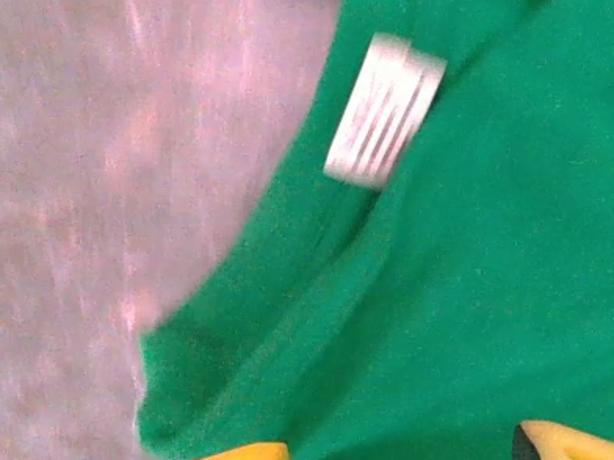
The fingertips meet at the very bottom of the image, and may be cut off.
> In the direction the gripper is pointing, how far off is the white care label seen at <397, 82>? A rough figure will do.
Close to 8 centimeters.
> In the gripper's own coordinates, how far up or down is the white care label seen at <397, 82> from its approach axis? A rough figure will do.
It's 4 centimeters up.
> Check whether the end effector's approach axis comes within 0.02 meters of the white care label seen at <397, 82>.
no
